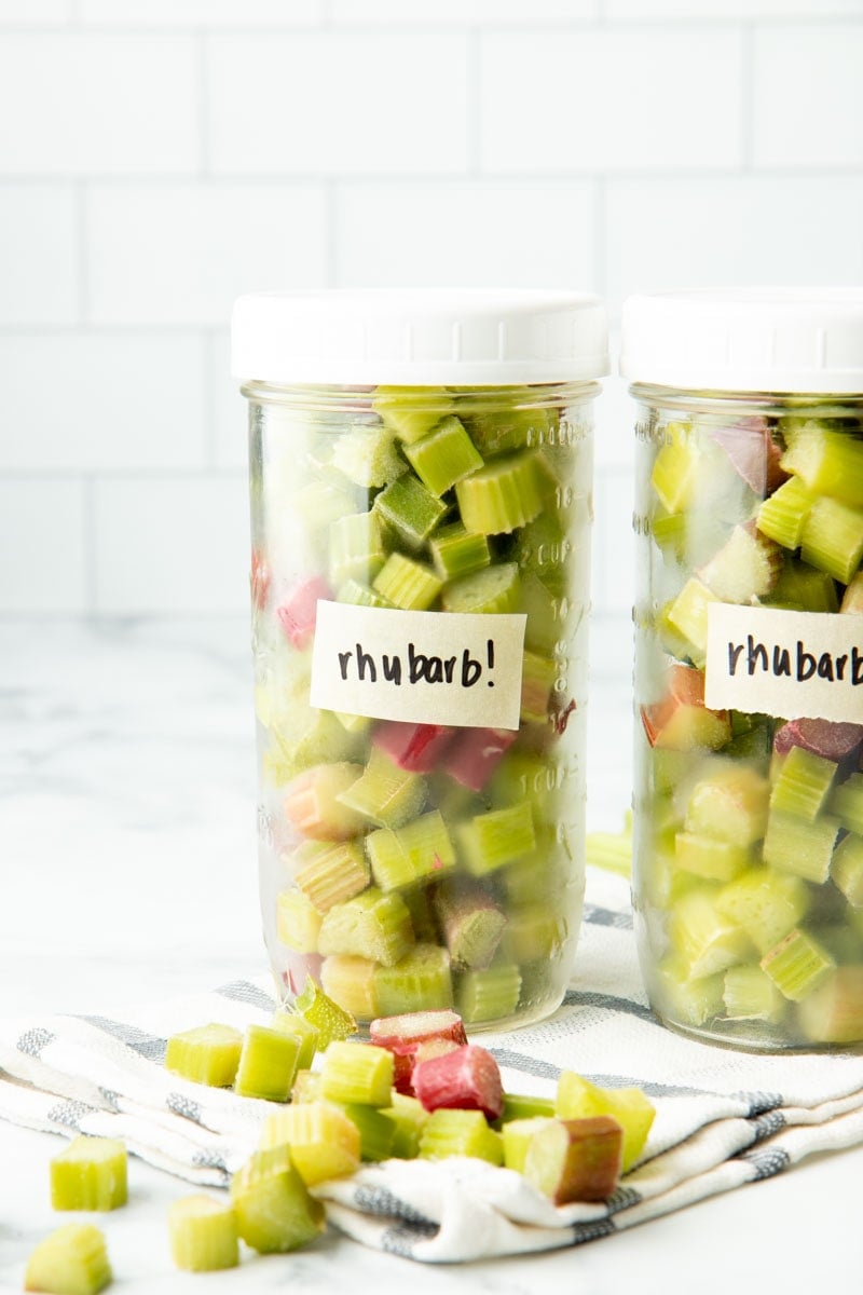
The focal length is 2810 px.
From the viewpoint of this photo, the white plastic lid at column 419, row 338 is 0.67 metres away.
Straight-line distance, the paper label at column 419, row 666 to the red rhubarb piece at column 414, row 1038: 0.09 metres.
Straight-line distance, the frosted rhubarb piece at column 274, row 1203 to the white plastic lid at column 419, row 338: 0.21 metres.
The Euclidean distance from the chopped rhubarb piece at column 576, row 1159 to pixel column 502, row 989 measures 0.11 metres.
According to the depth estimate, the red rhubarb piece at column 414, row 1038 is 0.67 metres from the camera.
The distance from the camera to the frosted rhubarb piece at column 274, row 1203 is 0.60 metres.
